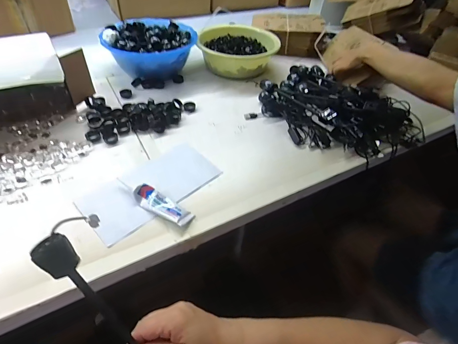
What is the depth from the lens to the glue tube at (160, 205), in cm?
47.8
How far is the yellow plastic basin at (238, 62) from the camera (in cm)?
84.2
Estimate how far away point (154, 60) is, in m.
0.738
